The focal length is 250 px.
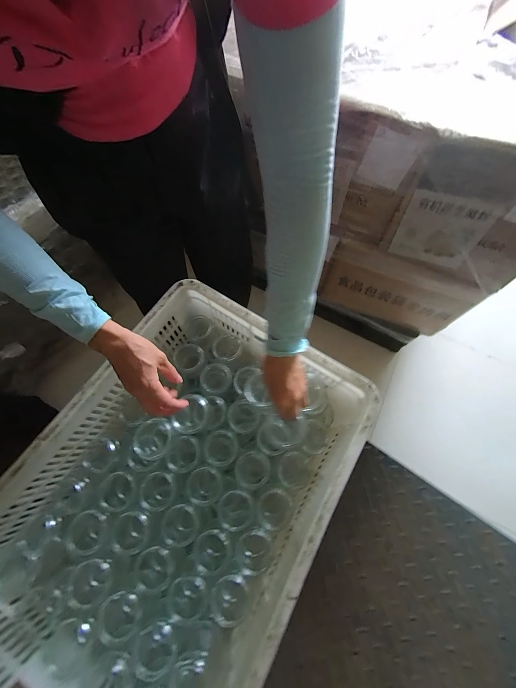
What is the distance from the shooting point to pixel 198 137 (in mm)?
392

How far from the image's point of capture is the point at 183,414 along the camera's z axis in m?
0.481

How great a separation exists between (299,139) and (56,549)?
70.0cm

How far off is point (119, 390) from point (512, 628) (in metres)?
0.963

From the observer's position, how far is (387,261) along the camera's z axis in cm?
72.7

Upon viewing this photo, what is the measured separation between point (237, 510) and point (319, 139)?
0.571m

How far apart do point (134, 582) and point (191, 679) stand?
0.510ft

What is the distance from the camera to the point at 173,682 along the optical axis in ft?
1.187

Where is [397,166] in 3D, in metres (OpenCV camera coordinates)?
(0.306, -0.390, 0.550)

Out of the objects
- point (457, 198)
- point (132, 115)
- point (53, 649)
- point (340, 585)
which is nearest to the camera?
point (132, 115)

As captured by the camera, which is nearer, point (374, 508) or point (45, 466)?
point (45, 466)

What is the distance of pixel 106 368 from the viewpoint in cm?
41.6

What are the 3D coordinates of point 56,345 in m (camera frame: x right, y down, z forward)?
(-0.765, 0.004, 0.952)

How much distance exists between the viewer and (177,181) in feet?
1.404

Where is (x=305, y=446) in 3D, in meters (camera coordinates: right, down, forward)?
(0.091, 0.196, 0.480)

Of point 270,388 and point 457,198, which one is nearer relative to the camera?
point 270,388

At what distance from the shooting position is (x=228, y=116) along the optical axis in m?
0.375

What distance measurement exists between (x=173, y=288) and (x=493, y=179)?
25.48 inches

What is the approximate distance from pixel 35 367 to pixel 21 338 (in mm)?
109

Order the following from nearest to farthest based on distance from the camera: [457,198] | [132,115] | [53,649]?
[132,115], [53,649], [457,198]

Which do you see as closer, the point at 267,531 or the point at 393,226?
the point at 267,531

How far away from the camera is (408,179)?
556 millimetres

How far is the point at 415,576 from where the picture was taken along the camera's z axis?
1.946ft
